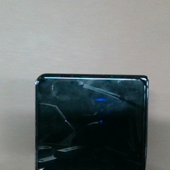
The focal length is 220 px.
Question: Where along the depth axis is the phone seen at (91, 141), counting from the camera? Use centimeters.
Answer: 13.0

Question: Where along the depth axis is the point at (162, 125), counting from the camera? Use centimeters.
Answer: 17.6

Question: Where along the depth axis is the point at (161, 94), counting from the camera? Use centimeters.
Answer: 17.7

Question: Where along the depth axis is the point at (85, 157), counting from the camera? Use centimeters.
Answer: 13.1

